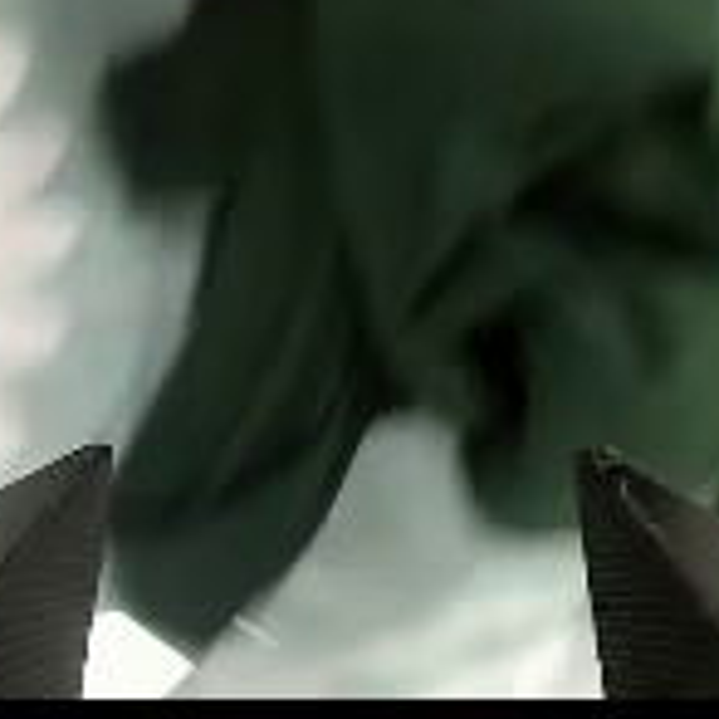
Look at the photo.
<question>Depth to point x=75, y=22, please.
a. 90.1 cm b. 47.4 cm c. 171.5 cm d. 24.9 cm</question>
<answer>d. 24.9 cm</answer>
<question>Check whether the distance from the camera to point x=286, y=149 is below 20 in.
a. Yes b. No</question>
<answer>a. Yes</answer>
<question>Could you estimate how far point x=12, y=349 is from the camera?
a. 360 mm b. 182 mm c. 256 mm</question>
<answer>c. 256 mm</answer>
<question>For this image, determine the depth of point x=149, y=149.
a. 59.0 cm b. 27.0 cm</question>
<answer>b. 27.0 cm</answer>
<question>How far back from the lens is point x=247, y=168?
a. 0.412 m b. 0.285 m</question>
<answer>b. 0.285 m</answer>
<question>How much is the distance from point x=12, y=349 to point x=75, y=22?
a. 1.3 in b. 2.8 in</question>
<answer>b. 2.8 in</answer>
